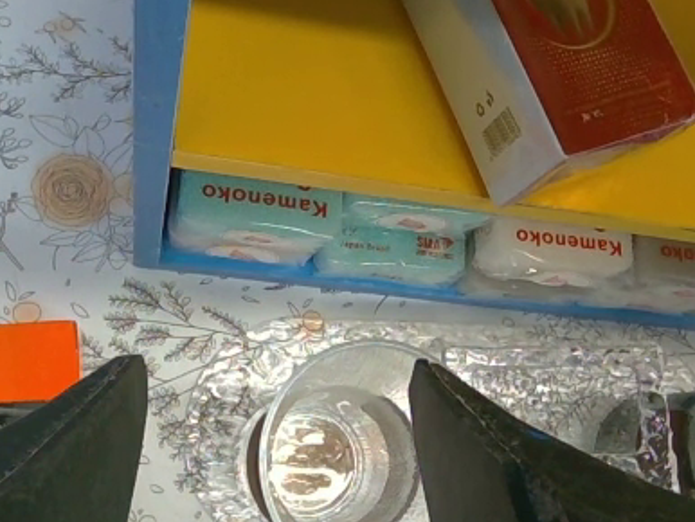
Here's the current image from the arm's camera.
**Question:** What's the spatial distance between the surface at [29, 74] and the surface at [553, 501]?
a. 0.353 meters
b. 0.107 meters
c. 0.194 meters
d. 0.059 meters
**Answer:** a

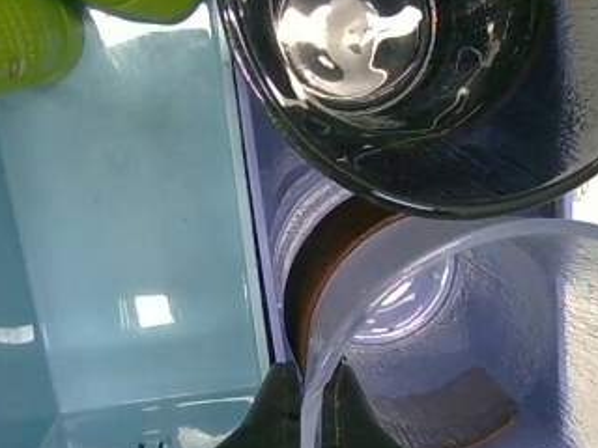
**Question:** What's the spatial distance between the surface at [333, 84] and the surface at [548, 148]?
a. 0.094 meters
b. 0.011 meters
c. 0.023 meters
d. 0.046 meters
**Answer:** a

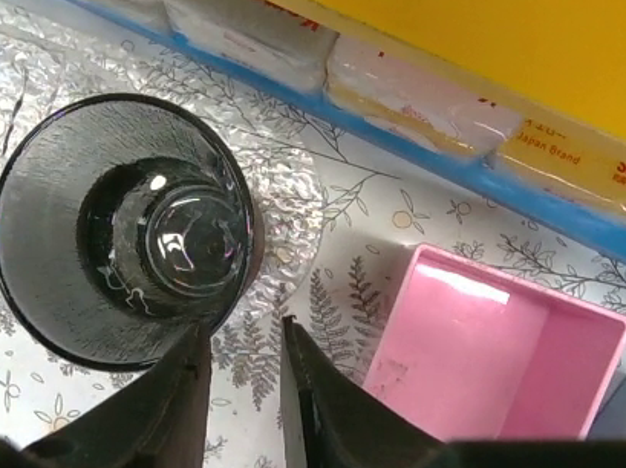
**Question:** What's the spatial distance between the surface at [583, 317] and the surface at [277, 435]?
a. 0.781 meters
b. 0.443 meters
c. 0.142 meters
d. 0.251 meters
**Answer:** c

